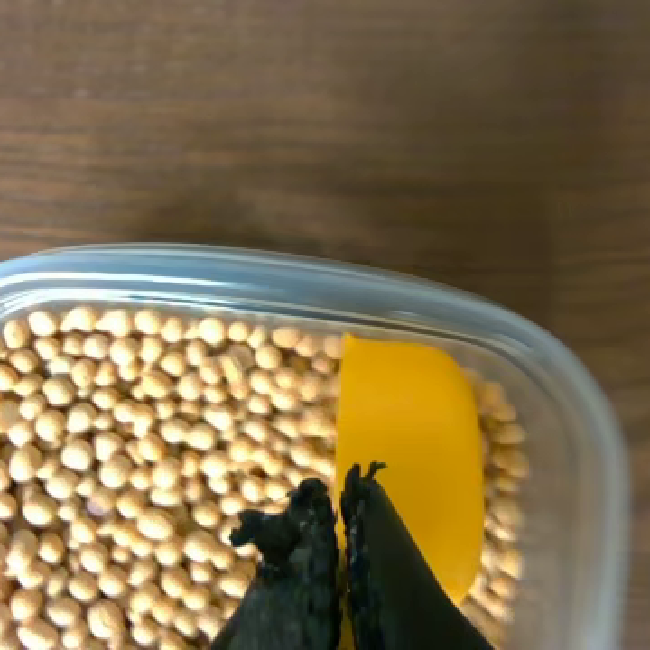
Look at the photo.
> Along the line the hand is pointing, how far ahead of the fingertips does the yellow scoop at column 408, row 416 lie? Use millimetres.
26 millimetres
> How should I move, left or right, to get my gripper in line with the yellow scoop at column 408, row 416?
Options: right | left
right
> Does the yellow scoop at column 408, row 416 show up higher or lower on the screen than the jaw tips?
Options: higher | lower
higher
